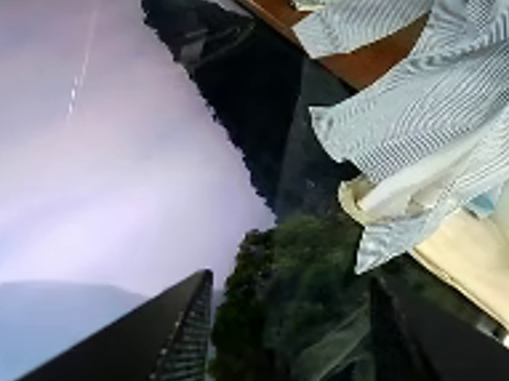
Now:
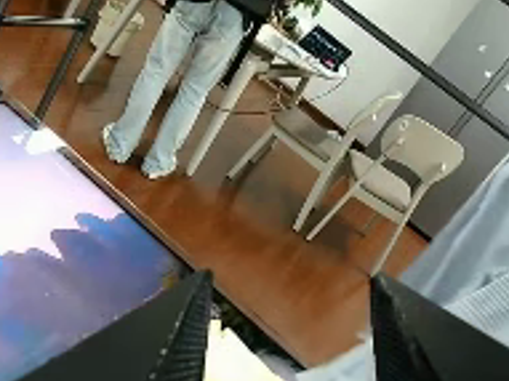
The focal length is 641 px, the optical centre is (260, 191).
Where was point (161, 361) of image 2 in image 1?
on the gripper
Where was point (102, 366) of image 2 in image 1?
on the gripper
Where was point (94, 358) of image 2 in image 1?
on the gripper
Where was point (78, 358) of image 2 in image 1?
on the gripper
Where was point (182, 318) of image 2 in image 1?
on the gripper
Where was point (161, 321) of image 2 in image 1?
on the gripper
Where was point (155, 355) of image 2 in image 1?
on the gripper
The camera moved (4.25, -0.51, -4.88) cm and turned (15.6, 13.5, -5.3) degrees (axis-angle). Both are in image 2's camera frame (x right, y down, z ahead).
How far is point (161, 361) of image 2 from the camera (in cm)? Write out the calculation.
In image 1: it moves with the camera, so can't triangulate
Depth by eye ≈ 10.9 cm
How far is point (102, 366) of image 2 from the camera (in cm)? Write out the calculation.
In image 1: it moves with the camera, so can't triangulate
Depth by eye ≈ 10.2 cm
